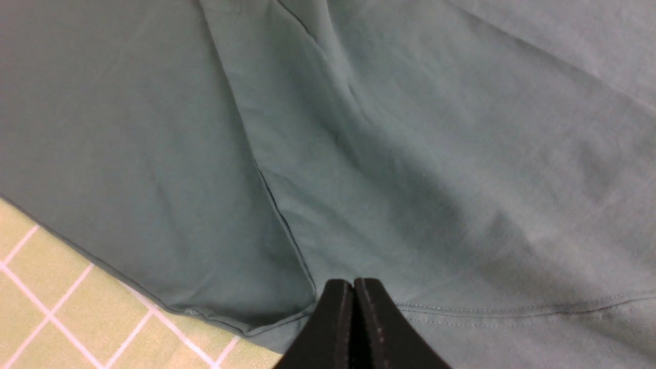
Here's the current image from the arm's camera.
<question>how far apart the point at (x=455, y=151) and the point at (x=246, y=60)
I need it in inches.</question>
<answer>5.9 in</answer>
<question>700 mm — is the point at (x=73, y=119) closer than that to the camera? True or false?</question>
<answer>true</answer>
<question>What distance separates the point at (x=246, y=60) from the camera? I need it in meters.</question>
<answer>0.311 m</answer>
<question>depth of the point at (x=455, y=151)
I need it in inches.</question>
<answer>10.4 in</answer>
